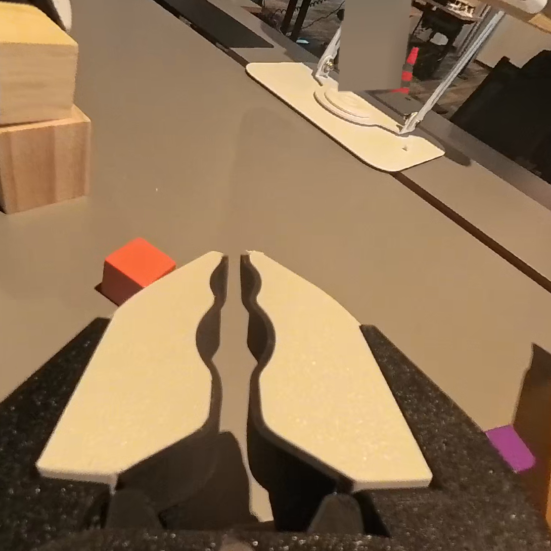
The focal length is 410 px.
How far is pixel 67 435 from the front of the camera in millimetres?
64

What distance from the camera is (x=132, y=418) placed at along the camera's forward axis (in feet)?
0.223

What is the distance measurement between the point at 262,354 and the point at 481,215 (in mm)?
403

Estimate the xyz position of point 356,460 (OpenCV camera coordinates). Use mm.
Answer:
(12, 29, 66)

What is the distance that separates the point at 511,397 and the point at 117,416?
26.5cm

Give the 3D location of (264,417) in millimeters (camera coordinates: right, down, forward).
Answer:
(-2, 25, 71)

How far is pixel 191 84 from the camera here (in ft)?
1.345

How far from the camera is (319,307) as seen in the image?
0.329 feet

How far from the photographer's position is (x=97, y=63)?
1.216 feet

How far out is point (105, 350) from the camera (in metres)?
0.081

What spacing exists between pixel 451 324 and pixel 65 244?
253mm

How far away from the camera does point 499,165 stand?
6.496 ft

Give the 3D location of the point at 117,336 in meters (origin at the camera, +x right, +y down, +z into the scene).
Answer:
(-0.035, 0.013, 0.085)

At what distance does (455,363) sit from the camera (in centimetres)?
26.6

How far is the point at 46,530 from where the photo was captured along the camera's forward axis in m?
0.052

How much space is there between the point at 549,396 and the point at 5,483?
310 mm

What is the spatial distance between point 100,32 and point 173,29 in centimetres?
10.8
